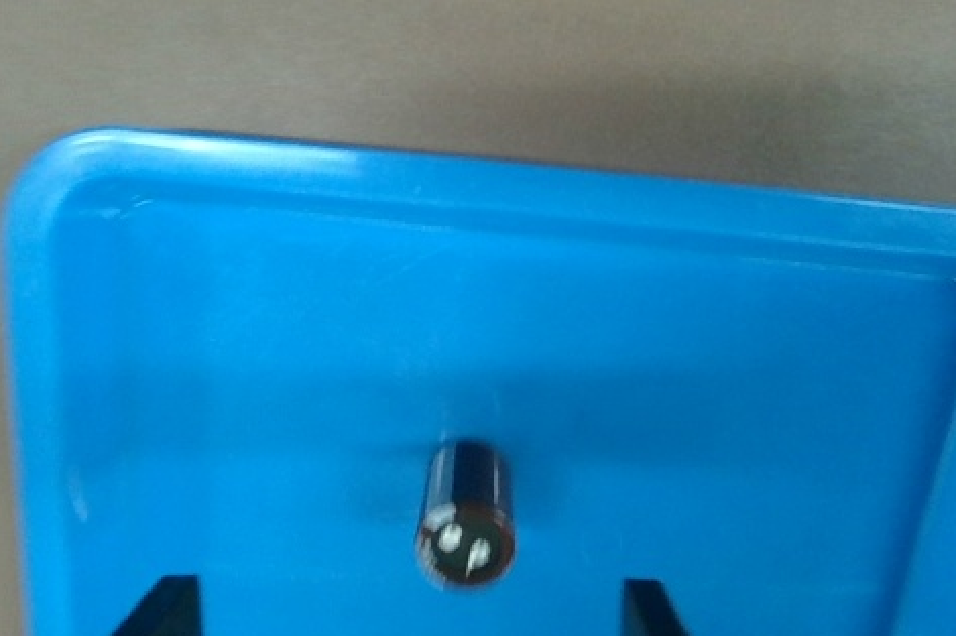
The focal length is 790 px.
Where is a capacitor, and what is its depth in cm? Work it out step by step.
Location: (464, 527)
Edges: (422, 514), (509, 514)
Size in pixels = 509 − 422 = 87 px
Real size ≈ 2.7 cm
Distance = focal length × real size / size in pixels = 790 × 2.7 / 87 = 24.5 cm
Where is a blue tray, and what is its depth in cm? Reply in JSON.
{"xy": [804, 409], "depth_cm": 27.1}
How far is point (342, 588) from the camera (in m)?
0.29
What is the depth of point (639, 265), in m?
0.26
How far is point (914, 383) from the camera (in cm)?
26.7
